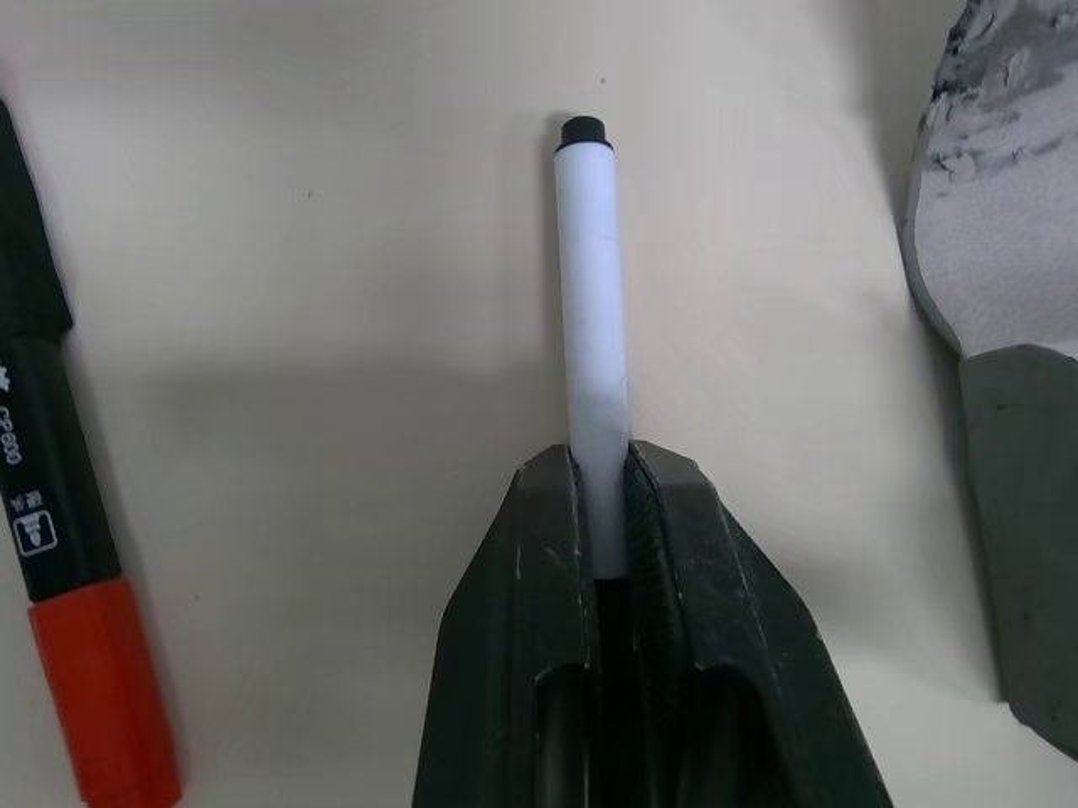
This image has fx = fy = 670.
- How far is the white marker @ (585, 177) from me, looking through this camera?
- Approximately 0.098 m
- From the image, estimate how long the white marker @ (585, 177) really is.
- Approximately 0.069 m
